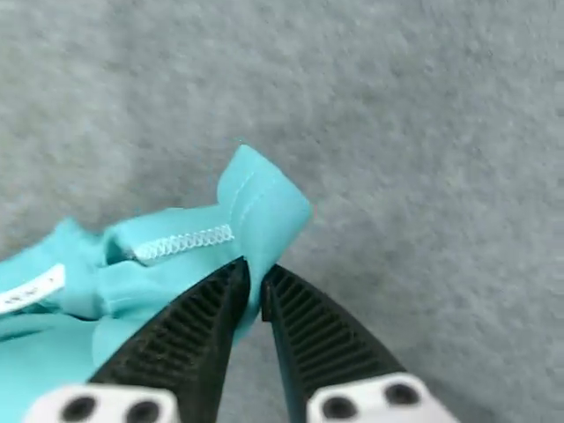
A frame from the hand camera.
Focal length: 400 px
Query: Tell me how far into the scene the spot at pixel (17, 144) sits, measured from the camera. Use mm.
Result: 260 mm
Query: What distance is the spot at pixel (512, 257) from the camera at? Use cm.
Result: 29.5 cm
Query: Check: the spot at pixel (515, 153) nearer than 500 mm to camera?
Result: yes
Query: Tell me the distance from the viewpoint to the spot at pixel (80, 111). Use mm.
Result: 263 mm
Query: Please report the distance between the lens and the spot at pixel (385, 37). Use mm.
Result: 282 mm
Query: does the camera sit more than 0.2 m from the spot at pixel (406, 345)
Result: yes
